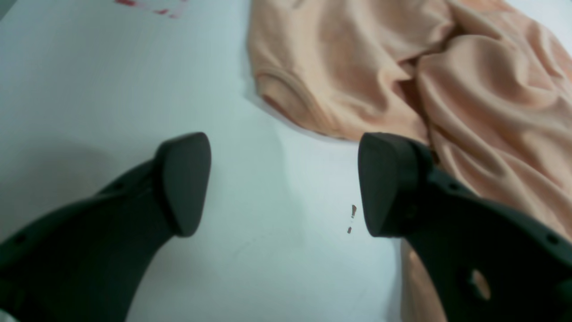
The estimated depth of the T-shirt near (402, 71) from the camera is 21 centimetres.
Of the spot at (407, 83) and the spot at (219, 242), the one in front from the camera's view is the spot at (219, 242).
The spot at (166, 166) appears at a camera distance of 8 centimetres.
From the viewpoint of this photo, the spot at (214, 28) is 27 centimetres away.
